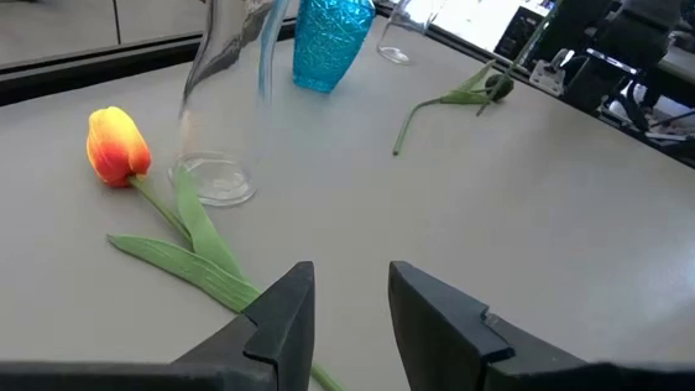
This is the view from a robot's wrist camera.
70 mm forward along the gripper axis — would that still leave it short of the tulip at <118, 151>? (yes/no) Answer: yes
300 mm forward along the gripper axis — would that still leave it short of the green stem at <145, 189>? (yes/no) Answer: no
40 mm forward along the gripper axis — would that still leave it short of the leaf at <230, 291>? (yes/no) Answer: yes
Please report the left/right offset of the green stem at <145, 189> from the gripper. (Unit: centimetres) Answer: 11.1 cm left
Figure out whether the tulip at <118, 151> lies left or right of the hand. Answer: left
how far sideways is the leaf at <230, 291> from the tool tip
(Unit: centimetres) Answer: 5.3 cm left
